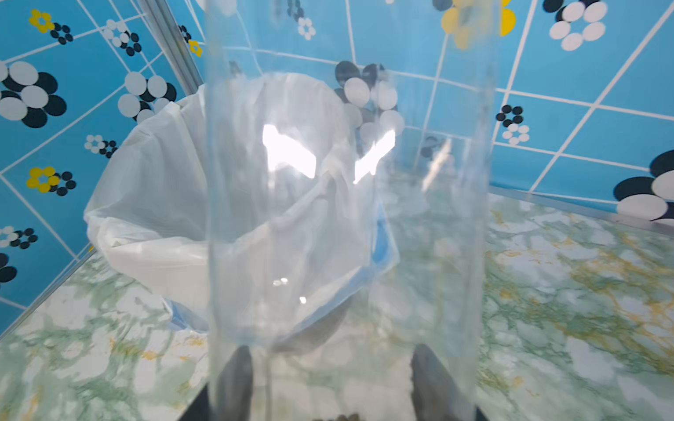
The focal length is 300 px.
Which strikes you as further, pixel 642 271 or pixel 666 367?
pixel 642 271

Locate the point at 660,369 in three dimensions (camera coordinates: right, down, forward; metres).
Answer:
(0.373, 0.171, 0.369)

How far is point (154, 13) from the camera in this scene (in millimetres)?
593

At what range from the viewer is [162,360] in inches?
16.52

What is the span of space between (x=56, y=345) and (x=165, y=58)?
0.565 m

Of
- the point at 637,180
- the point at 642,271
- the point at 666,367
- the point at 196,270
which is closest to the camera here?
the point at 196,270

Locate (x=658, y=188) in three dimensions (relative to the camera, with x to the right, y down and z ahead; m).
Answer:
(0.481, -0.032, 0.463)

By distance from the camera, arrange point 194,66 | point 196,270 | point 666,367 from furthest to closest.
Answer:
point 194,66
point 666,367
point 196,270

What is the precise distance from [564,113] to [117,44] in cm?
80.4

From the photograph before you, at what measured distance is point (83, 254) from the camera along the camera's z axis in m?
0.603

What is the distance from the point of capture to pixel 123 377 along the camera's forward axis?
410mm

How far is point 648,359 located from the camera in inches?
14.79

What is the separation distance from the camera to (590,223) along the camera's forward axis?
0.491 m

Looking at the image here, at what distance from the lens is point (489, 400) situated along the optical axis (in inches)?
14.31

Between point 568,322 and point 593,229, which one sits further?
point 593,229

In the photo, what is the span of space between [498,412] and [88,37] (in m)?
0.839

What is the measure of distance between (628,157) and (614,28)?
188mm

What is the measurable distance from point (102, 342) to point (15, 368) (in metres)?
0.128

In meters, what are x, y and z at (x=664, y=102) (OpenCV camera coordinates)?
(0.415, -0.130, 0.387)

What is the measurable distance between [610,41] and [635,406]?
1.297 ft

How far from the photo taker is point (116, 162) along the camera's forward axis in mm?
269

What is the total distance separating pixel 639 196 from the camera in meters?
0.482

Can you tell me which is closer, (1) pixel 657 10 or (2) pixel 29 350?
(1) pixel 657 10
